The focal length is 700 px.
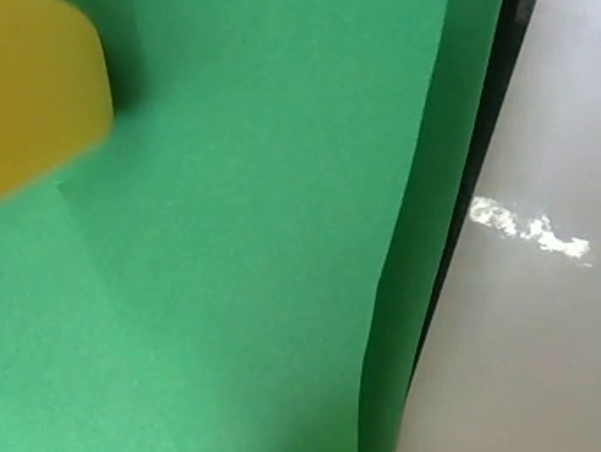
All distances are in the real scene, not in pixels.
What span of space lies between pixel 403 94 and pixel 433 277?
0.067 feet

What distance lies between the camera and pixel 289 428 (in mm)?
87

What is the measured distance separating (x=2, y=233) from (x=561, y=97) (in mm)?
82

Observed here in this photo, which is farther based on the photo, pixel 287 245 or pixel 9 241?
pixel 9 241

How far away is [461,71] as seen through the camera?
0.08 m

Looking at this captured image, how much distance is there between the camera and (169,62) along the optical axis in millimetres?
91

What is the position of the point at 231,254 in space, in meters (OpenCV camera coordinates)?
(-0.009, 0.004, 0.088)

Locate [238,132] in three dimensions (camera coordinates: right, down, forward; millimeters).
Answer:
(-8, -11, 86)

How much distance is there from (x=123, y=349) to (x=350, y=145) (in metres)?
0.04

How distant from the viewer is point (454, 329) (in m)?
0.08

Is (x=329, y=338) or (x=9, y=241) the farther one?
(x=9, y=241)

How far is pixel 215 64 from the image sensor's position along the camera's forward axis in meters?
0.09

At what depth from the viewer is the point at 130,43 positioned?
93mm

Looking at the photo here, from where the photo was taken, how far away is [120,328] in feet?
0.32

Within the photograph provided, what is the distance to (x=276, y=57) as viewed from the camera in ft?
0.27

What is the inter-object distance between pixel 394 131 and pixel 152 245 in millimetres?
37

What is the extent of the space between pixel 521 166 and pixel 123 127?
52 millimetres

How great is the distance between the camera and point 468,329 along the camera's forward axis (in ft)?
0.26

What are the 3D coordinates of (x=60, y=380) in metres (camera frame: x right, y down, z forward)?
(-0.037, 0.024, 0.104)

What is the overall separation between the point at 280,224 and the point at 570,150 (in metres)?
0.03

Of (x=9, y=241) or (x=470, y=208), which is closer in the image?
(x=470, y=208)
